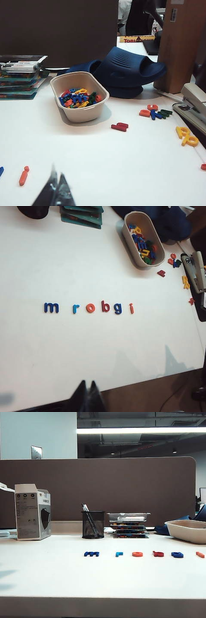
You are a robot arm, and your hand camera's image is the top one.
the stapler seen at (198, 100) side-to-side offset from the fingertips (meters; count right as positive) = 0.240
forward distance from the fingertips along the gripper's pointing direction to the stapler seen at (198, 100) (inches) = 10.6
